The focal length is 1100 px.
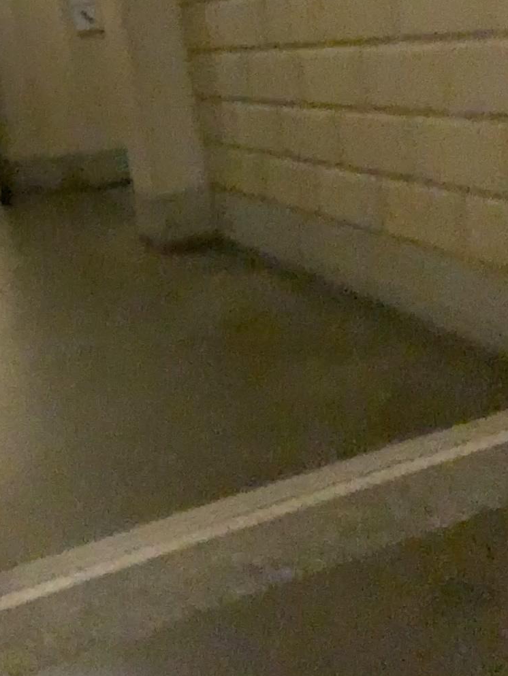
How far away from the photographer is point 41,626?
6.78 ft

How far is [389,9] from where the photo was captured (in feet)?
13.8

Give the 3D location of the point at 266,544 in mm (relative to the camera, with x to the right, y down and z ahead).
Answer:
(24, 411, 2231)

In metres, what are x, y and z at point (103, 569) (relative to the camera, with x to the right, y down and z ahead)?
(-0.31, 0.47, 2.26)

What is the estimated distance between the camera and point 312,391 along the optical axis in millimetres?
4108

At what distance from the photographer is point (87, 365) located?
4.77 m

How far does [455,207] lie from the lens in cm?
418

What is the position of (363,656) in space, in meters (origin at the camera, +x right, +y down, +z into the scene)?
(0.18, 0.52, 1.84)

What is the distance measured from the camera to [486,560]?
2.06 metres

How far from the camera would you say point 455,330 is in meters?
4.38

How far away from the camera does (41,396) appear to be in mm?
4471

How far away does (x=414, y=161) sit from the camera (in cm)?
437
